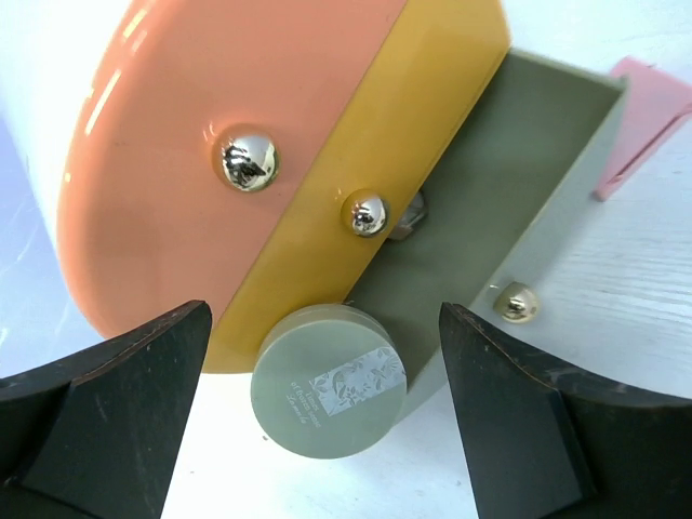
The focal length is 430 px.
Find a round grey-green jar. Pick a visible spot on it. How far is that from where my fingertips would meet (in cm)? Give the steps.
Where the fingertips would meet: pixel (322, 311), depth ≈ 14.9 cm
Round grey-green jar: pixel (329, 381), depth ≈ 20.0 cm
Forward = object depth - fingertip depth = 20.0 - 14.9 = 5.1 cm
Right of the fingertips ≈ 0.1 cm
Down from the fingertips ≈ 3.9 cm
Straight-line distance = √(forward² + right² + down²) = √(5.1² + 0.1² + 3.9²) = 6.4 cm
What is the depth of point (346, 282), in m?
0.24
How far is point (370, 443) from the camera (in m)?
0.21
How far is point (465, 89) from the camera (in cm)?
20.6
